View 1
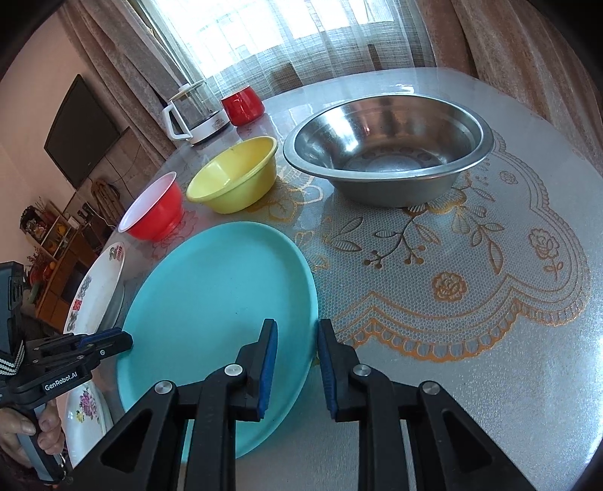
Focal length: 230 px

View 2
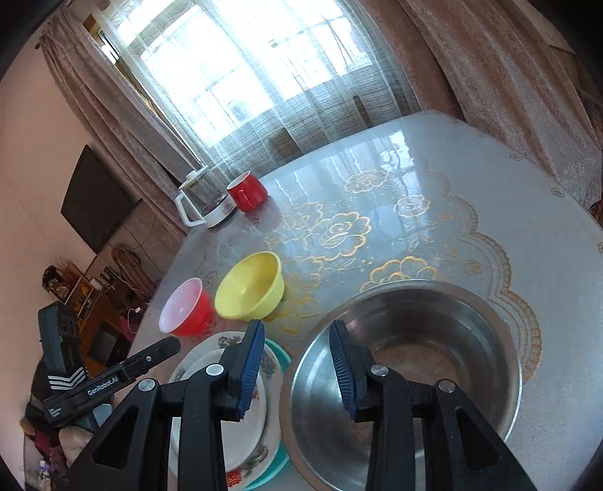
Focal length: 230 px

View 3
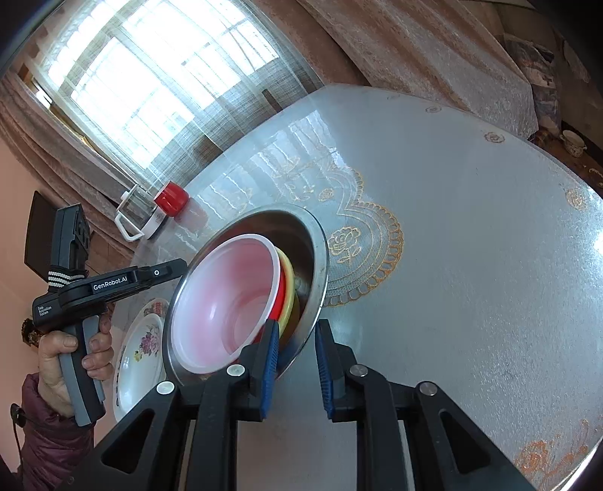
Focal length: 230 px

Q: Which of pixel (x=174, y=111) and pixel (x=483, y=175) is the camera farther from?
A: pixel (x=174, y=111)
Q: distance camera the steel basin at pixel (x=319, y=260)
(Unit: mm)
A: 138mm
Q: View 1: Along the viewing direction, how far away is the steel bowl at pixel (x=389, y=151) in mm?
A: 205mm
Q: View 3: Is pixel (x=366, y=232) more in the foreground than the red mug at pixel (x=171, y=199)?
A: yes
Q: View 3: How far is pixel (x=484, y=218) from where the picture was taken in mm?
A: 136mm
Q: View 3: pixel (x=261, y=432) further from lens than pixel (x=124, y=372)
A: no
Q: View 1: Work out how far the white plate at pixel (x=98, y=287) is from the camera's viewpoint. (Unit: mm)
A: 276mm
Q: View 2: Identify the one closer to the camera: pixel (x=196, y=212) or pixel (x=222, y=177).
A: pixel (x=196, y=212)
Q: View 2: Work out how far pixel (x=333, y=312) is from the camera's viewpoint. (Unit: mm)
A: 193mm
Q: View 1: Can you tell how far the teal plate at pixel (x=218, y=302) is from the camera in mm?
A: 172mm
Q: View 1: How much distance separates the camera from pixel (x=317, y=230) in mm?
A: 184mm
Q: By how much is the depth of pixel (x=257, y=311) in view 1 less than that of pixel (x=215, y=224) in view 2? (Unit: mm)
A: 510mm
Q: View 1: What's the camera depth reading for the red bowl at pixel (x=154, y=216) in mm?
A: 246mm
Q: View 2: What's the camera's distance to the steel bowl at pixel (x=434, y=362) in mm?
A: 162mm
